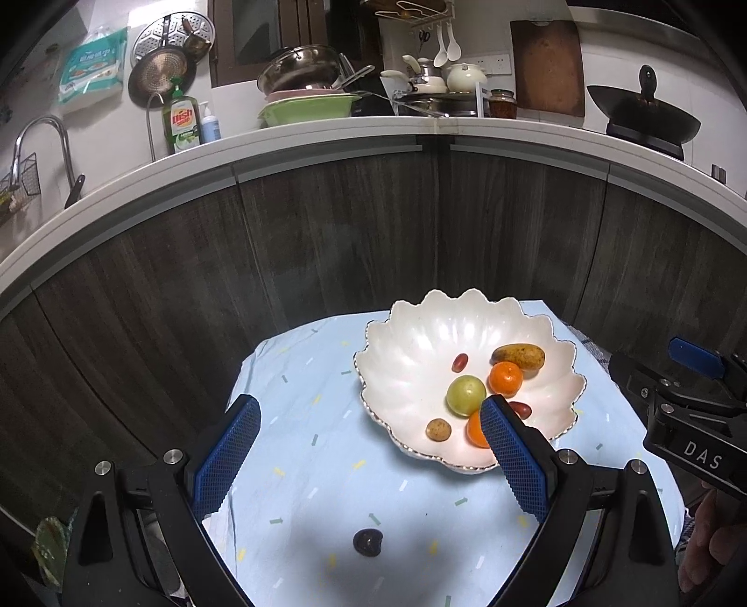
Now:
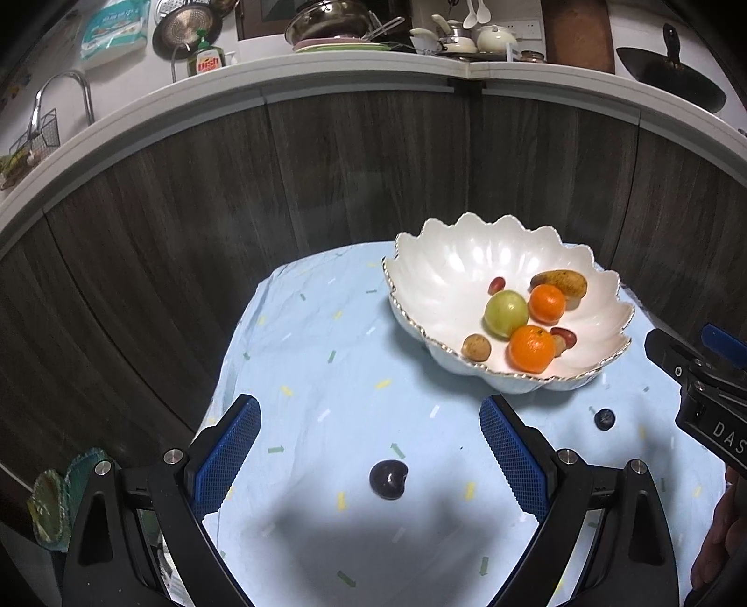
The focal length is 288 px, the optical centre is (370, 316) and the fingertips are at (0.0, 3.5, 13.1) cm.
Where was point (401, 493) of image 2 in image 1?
[379, 552]
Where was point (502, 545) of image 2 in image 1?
[461, 587]
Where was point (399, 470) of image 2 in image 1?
[376, 536]
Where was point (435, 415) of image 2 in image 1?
[404, 488]
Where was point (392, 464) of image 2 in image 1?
[370, 532]
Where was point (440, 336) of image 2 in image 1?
[405, 422]
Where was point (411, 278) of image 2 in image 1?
[380, 362]
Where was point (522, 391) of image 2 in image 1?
[475, 472]
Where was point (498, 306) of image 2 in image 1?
[458, 392]
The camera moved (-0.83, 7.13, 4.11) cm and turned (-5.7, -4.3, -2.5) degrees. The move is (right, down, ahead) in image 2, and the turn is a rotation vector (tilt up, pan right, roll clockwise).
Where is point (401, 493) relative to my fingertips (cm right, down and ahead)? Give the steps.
Match in image 1: (379, 552)
Lens distortion: too large to triangulate
Depth by eye: about 17.6 cm
Right of the camera: about 2.2 cm
Down from the camera: about 12.6 cm
From the fingertips = (right, down, depth) - fingertips = (2.2, 12.6, 17.6) - (0.0, 3.5, 13.1) = (2.2, 9.1, 4.5) cm
Would closing now pinch that exact spot? no
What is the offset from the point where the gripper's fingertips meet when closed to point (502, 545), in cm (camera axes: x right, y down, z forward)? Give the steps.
Match in image 1: (461, 587)
Lens distortion: too large to triangulate
Depth by eye: about 14.0 cm
Right of the camera: about 9.5 cm
Down from the camera: about 16.4 cm
From the fingertips = (right, down, depth) - fingertips = (9.5, 16.4, 14.0) - (0.0, 3.5, 13.1) = (9.5, 12.9, 0.9) cm
Would closing now pinch that exact spot? no
